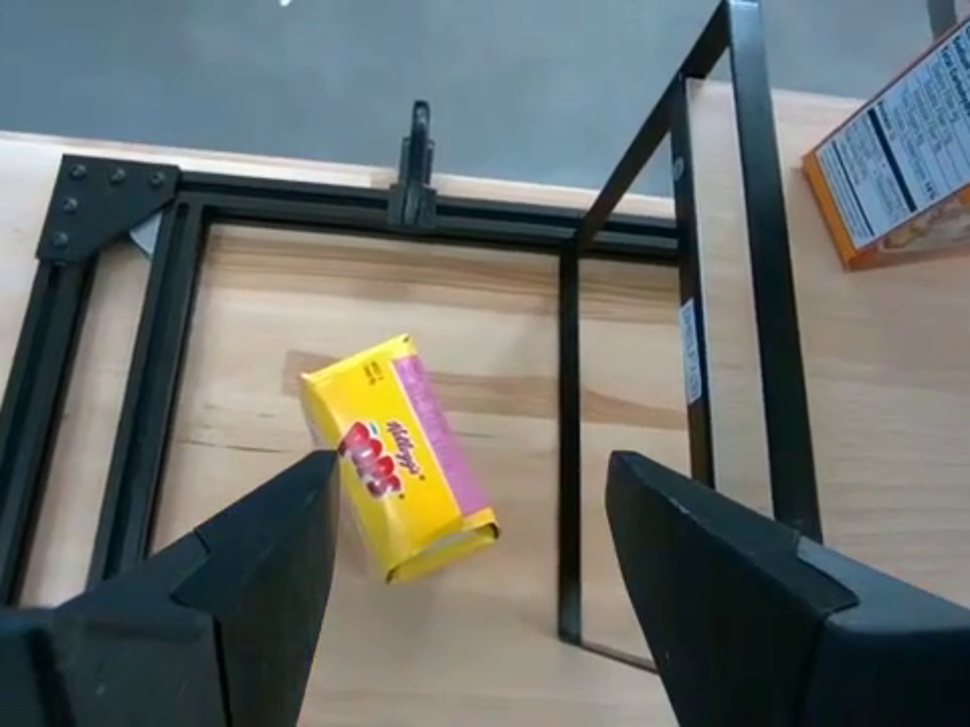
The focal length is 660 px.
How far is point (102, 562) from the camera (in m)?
0.30
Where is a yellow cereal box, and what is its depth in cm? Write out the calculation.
Position in the image: (374, 414)
Endpoints: (348, 357), (446, 564)
Size in pixels = √((446 − 348)² + (564 − 357)²) = 229 px
Actual size ≈ 7.4 cm
Depth = focal length × actual size / size in pixels = 660 × 7.4 / 229 = 21.3 cm
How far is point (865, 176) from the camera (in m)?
0.20
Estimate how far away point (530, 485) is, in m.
0.34
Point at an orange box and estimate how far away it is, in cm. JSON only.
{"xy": [936, 172], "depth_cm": 17.4}
